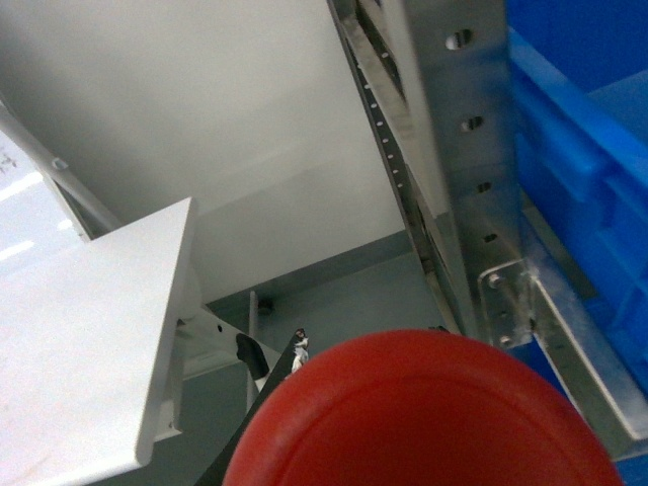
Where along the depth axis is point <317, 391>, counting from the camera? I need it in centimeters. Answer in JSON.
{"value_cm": 7}

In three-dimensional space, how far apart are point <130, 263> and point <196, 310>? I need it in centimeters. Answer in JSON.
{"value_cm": 14}

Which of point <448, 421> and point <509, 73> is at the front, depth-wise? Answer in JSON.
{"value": "point <448, 421>"}

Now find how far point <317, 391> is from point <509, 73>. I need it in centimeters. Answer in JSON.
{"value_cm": 22}

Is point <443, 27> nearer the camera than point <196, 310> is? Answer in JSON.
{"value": true}

